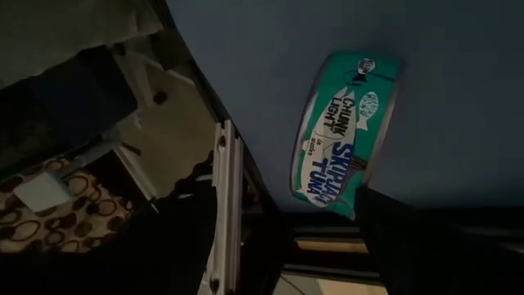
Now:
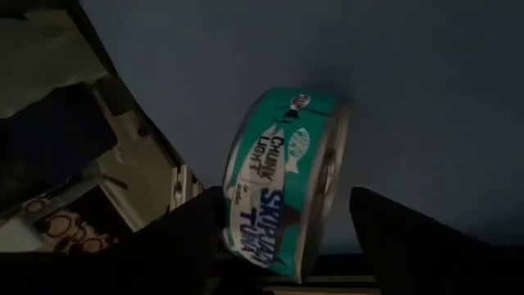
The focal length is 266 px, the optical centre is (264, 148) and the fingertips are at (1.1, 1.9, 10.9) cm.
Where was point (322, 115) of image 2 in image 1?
[388, 80]
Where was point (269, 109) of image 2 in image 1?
[339, 72]
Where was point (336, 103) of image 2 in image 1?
[398, 69]
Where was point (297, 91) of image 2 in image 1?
[357, 54]
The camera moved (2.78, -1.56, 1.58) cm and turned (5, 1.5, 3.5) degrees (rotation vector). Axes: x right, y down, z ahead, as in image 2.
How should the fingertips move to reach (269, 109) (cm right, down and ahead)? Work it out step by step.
Same point in image 1: (339, 72)
Lens distortion: small
Corrected for the turn = (339, 72) rotated by (-5, -1.5, -3.5) degrees = (326, 93)
Shift in x = 326 - 269 = 57 px
Pixels from centre = 326 - 264 = 62 px
Depth = (focal length * move right - pixels from centre * move ahead) / shift = (266 * 2.78 - 62 * 1.58) / 57 = (739.48 - 97.96) / 57 = 641.52 / 57 = 11.3 cm
Right of the camera = (x - centre x) * depth / focal length = (269 - 264) * 11.3 / 266 = 0.2 cm
Down from the camera = (y - centre y) * depth / focal length = (109 - 148) * 11.3 / 266 = -1.7 cm
From the fingertips = (right, down, depth) - fingertips = (0.2, -1.7, 11.3) - (1.1, 1.9, 10.9) = (-0.9, -3.6, 0.4) cm
Between the fingers? no
